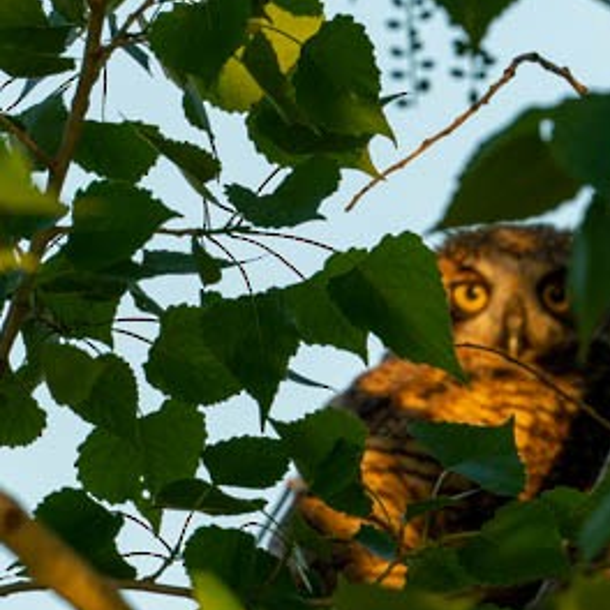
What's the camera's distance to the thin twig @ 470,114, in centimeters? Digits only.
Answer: 303.7
